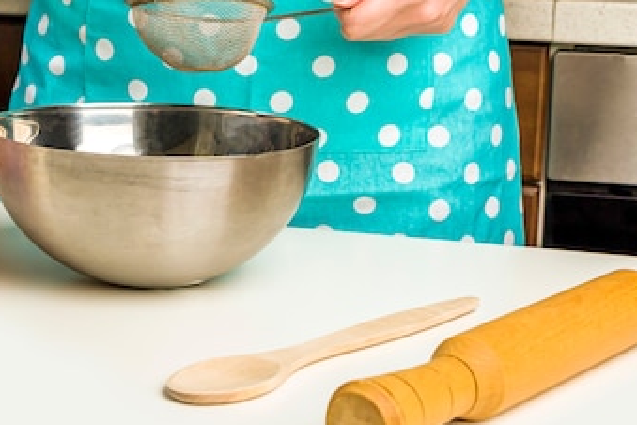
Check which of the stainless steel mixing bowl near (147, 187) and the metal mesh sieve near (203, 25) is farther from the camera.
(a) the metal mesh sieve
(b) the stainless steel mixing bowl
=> a
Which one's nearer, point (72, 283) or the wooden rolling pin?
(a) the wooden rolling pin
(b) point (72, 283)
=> a
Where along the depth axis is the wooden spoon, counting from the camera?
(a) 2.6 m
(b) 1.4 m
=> b
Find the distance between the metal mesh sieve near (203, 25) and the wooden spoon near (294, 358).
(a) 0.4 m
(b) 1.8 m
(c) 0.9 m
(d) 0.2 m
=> a
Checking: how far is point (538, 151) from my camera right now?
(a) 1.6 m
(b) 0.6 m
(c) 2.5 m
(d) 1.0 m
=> c
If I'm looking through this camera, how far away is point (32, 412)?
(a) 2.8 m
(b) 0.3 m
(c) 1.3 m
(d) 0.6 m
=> c
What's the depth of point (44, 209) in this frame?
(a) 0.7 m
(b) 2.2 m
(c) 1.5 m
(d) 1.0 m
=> c
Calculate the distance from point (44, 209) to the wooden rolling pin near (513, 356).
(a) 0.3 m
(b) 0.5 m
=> a
